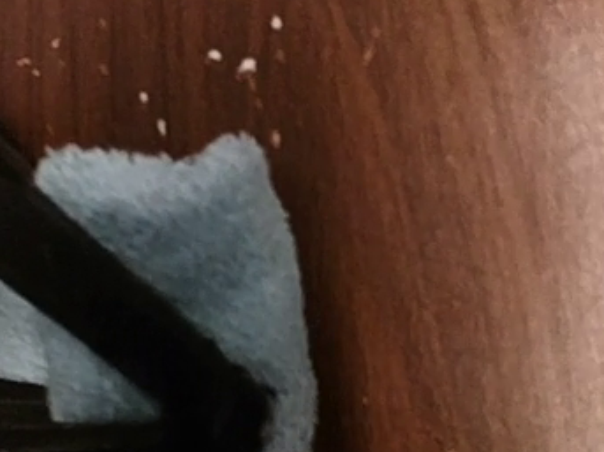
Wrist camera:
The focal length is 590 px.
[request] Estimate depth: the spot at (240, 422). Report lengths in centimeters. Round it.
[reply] 8 centimeters
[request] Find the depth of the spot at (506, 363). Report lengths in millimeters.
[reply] 90 millimeters
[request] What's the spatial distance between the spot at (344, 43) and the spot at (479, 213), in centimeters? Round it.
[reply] 4 centimeters
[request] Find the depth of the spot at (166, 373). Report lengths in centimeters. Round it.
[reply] 8 centimeters
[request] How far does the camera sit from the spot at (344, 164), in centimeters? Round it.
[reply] 10 centimeters
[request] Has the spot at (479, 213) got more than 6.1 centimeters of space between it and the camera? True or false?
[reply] true
